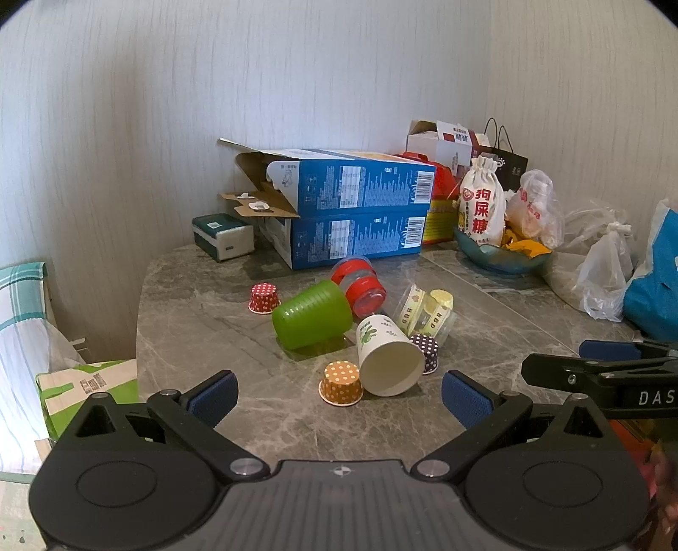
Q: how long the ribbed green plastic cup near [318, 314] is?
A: Approximately 9.4 centimetres.
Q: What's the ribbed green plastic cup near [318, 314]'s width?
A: About 6.4 centimetres.
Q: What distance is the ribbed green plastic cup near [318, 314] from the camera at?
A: Maybe 37.6 centimetres.
